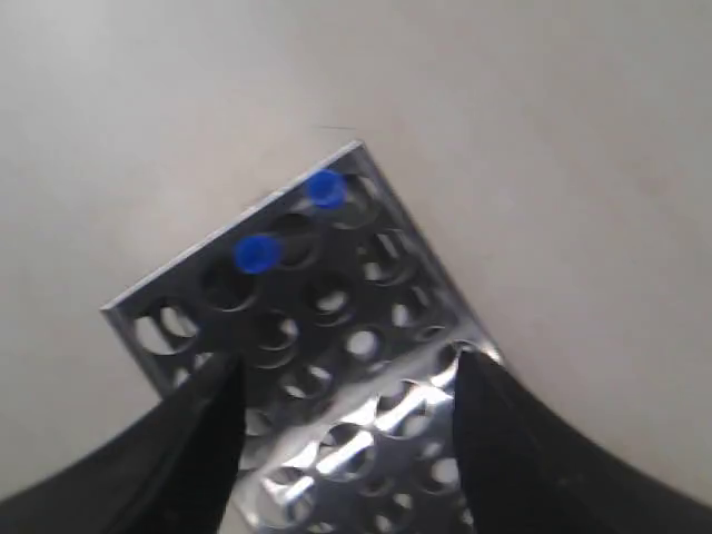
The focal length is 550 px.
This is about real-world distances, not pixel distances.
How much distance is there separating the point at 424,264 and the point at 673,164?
7.45 inches

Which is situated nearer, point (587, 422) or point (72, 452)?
point (72, 452)

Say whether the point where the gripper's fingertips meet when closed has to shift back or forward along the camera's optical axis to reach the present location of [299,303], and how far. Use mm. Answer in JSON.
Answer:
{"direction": "forward", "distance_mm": 83}

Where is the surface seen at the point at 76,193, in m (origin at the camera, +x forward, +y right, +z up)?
(0.279, -0.140, 0.026)

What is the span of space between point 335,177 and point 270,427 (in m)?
0.097

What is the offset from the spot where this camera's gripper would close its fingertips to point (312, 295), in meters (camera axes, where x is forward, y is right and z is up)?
(0.086, -0.016, 0.013)

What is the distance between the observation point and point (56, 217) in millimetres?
277

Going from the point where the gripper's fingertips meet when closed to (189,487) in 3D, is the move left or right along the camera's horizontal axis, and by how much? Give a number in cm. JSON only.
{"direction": "left", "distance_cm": 2.4}

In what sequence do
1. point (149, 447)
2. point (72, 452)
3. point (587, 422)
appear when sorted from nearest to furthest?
1. point (149, 447)
2. point (72, 452)
3. point (587, 422)

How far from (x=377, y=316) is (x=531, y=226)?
0.135 m

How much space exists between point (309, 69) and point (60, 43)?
0.416ft

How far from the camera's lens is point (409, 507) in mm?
206

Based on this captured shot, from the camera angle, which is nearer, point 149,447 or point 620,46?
point 149,447

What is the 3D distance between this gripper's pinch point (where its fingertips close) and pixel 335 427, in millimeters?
92

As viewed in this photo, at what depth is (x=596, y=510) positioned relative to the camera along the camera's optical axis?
0.064 metres

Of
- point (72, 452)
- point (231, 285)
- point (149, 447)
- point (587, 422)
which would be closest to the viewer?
point (149, 447)

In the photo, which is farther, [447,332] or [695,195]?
[695,195]

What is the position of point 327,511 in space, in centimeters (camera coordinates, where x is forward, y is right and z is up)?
(20.3, -1.0, -9.8)

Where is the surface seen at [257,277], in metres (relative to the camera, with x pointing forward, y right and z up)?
(0.202, -0.036, -0.012)

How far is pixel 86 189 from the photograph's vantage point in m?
0.279

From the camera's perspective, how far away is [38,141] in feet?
0.913

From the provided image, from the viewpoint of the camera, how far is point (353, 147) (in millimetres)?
205

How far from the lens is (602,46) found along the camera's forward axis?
1.003ft

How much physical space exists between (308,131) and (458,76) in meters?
0.087

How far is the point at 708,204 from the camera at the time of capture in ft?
1.013

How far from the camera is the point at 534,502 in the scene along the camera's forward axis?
0.076m

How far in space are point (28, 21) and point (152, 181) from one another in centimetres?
10.3
